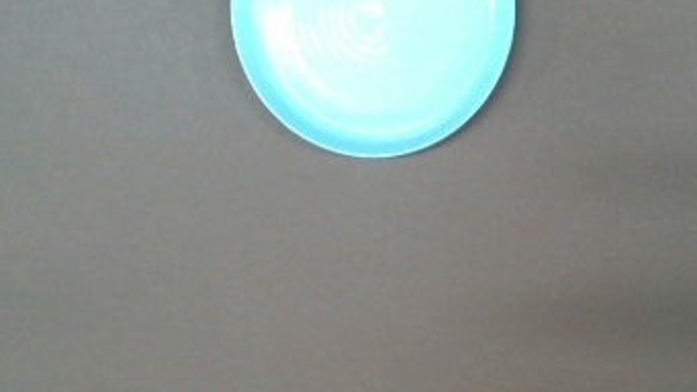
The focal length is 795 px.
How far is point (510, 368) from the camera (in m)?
0.585
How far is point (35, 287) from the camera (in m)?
0.591
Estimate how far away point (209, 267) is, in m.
0.580
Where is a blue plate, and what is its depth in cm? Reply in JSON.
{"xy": [374, 9], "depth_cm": 52.5}
